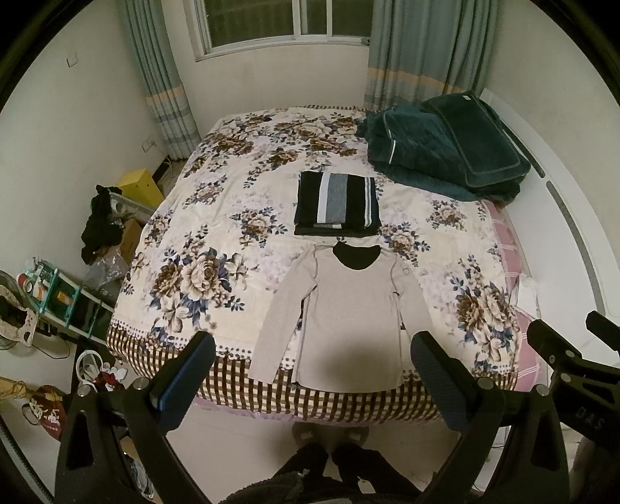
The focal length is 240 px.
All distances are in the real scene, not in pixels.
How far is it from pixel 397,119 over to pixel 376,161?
~25.6 centimetres
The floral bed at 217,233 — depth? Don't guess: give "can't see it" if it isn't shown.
~89.0 centimetres
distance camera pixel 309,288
~76.1 centimetres
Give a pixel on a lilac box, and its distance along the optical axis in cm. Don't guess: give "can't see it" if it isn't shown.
can't see it
